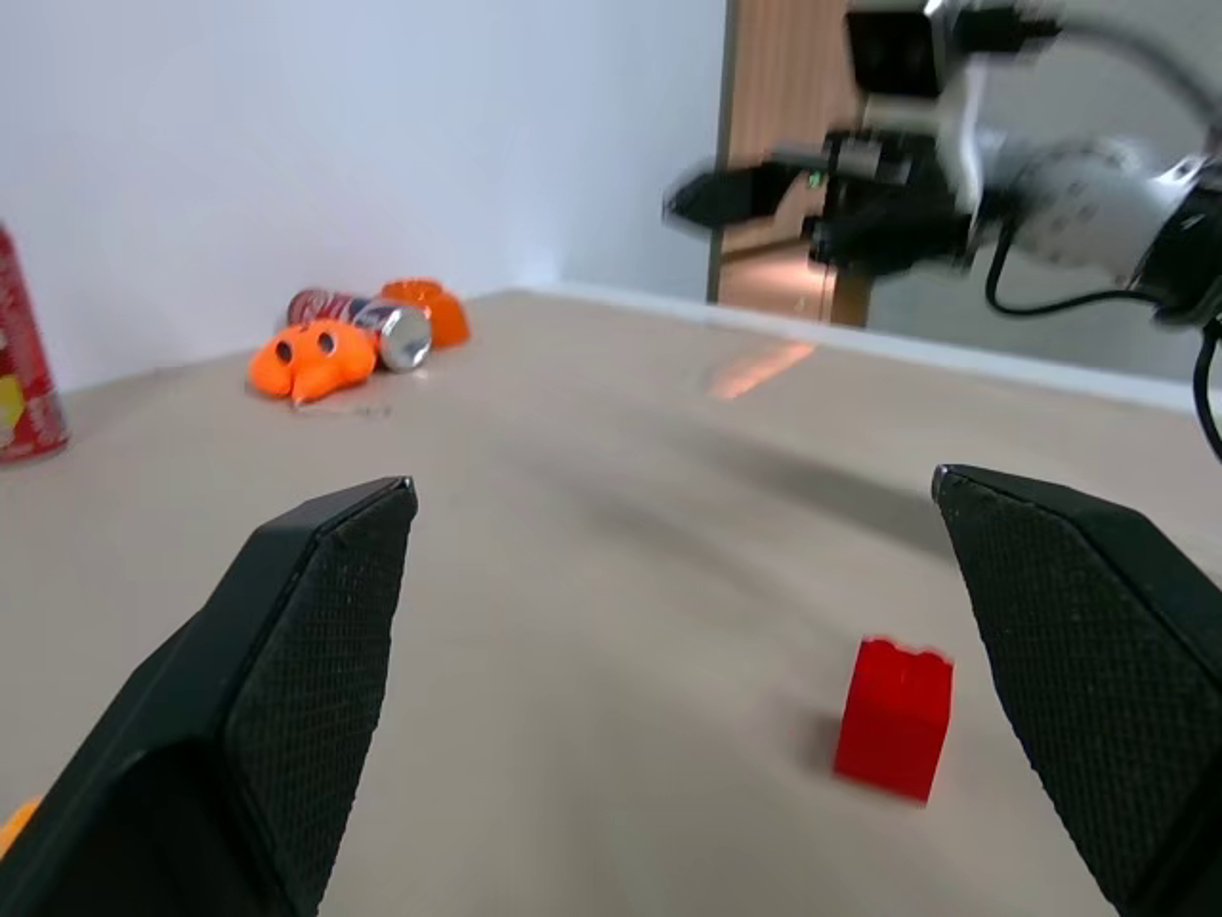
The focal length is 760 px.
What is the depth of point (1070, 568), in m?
0.075
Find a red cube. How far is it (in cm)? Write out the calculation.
Position in the image: (894, 717)
Endpoints: (877, 790), (912, 649)
Size in the image = √((912 − 877)² + (790 − 649)²) = 145 px
Actual size ≈ 4.6 cm
Distance = focal length × actual size / size in the image = 760 × 4.6 / 145 = 24.1 cm
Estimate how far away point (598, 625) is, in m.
0.316
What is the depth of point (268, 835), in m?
0.061
